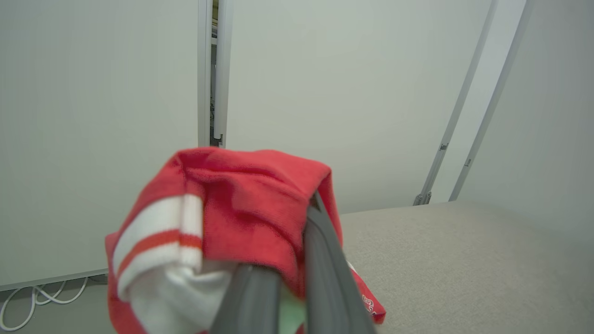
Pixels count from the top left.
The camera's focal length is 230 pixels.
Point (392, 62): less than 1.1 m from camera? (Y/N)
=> Y
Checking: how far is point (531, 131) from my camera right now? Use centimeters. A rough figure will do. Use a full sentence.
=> Measured from the camera, point (531, 131) is 75 cm away.
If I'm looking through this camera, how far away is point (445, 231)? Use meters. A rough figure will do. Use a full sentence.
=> Relative to the camera, point (445, 231) sits at a depth of 0.58 m.
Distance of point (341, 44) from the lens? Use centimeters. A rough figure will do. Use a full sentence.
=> Point (341, 44) is at a depth of 67 cm.
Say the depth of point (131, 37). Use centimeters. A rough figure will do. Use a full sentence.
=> Measured from the camera, point (131, 37) is 48 cm away.
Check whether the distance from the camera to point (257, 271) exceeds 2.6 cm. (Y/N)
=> Y
